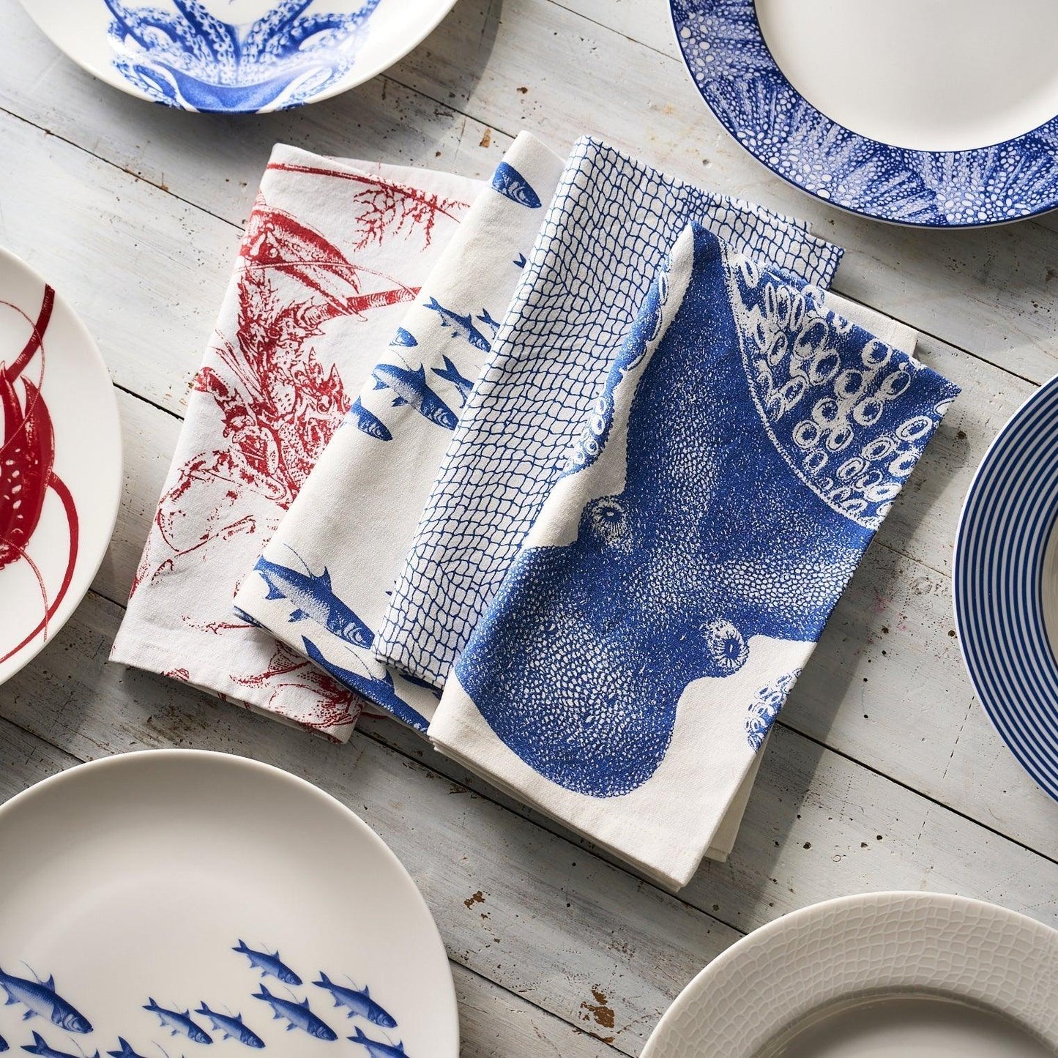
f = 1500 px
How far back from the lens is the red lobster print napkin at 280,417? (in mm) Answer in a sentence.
Along the camera's viewing axis, the red lobster print napkin at 280,417 is 660 millimetres out.
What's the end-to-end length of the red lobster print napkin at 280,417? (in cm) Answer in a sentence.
From one end to the other, the red lobster print napkin at 280,417 is roughly 24 centimetres.
